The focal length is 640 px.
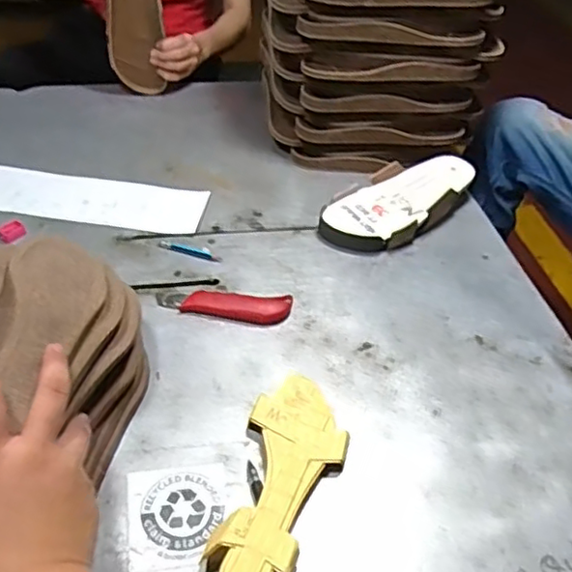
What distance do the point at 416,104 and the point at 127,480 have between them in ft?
2.175

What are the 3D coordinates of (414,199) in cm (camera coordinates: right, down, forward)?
(17.8, -12.1, 89.2)

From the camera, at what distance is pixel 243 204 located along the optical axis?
0.899 metres

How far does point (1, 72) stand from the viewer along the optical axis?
136.2 cm

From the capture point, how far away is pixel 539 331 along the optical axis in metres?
0.758

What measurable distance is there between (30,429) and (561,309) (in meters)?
1.358

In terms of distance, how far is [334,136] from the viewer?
3.096 feet

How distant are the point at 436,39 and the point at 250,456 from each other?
620 millimetres

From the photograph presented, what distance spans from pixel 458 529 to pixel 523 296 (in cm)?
34.4

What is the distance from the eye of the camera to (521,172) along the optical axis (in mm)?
1077

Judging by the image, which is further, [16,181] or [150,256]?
[16,181]

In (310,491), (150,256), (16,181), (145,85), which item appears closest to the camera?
(310,491)

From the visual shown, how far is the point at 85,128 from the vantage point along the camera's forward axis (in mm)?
986

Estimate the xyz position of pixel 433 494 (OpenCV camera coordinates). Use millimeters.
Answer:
(135, 191, 592)

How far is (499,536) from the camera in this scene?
22.14 inches

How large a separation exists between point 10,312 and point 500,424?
47.9cm

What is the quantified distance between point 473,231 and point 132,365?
1.723 ft

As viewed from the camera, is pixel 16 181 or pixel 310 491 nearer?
pixel 310 491

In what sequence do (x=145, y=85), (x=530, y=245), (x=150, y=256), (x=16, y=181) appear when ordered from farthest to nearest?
(x=530, y=245), (x=145, y=85), (x=16, y=181), (x=150, y=256)

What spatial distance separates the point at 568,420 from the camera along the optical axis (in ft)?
2.164

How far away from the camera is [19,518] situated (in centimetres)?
40.6

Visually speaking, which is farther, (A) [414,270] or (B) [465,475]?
(A) [414,270]

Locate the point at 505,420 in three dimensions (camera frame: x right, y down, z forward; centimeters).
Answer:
(22.3, 13.7, 65.7)
